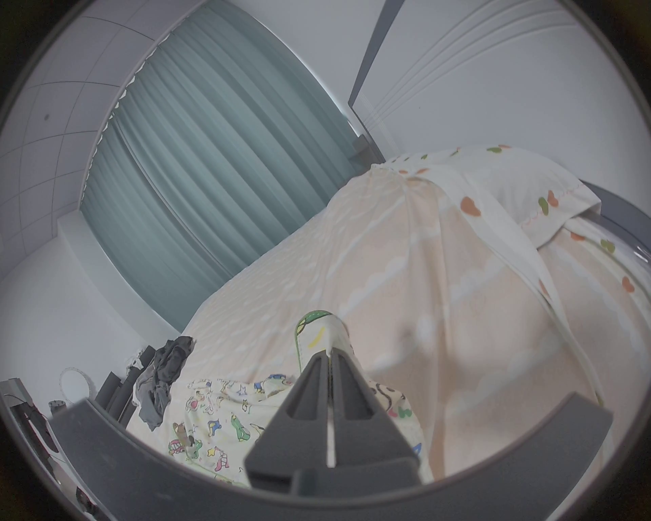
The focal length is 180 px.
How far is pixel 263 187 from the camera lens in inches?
52.59

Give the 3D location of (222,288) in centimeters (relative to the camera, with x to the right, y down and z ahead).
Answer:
(-81.2, 22.5, 126.5)

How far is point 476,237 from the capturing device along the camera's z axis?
12.9 cm

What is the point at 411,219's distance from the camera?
182 mm

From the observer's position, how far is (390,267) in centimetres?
18.4

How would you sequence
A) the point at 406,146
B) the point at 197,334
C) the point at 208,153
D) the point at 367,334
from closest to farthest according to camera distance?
the point at 367,334 < the point at 406,146 < the point at 197,334 < the point at 208,153

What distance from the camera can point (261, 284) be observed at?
2.321 ft

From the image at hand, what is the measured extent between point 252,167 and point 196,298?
1.68m

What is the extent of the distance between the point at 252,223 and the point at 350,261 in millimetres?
1447

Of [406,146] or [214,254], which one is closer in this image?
[406,146]

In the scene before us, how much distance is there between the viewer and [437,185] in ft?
0.55

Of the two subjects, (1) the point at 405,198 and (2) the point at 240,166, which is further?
(2) the point at 240,166

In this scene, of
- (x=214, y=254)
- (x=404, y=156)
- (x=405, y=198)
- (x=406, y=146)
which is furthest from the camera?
(x=214, y=254)

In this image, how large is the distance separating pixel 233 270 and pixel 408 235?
182.1cm

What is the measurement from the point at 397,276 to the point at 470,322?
82mm

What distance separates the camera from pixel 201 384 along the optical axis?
312 mm

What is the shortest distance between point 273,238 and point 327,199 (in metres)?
0.59

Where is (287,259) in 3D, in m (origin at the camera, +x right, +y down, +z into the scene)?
(-0.159, -0.003, 0.731)

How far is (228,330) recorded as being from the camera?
0.54 meters

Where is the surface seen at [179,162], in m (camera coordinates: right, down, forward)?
(-1.302, -0.874, 1.154)

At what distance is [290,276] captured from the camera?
0.54 meters

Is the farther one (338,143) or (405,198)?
(338,143)

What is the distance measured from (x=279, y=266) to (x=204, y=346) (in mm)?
456
